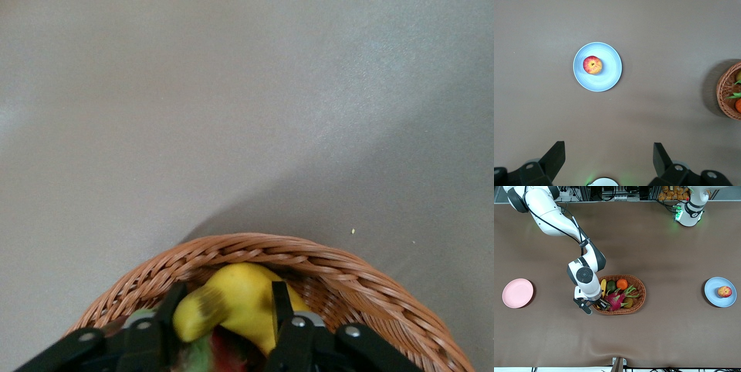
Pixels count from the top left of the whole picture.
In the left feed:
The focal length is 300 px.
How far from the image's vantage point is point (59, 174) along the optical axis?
24.3 cm

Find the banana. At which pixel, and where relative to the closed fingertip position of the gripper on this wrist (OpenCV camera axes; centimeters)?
(240, 304), offset (0.7, 0.0, -1.3)

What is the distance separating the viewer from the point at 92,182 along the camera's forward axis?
23.9 cm

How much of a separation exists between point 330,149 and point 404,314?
0.372 ft

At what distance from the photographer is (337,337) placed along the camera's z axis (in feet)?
0.359

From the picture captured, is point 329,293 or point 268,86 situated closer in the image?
point 329,293

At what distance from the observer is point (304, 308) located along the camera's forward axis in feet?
0.527

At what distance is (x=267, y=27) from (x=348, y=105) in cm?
8.2

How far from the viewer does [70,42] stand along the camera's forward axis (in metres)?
0.238

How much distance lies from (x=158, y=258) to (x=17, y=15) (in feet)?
0.784

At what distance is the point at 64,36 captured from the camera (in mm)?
238

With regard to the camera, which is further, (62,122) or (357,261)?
(62,122)

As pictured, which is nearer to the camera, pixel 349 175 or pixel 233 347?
pixel 233 347

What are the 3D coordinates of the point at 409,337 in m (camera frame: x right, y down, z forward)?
(0.084, 0.078, 0.155)

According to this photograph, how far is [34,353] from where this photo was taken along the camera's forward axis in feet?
0.827

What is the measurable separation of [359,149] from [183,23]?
0.161 meters

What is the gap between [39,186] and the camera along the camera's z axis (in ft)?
0.806

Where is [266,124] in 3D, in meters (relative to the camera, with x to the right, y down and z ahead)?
(0.013, -0.046, 0.220)
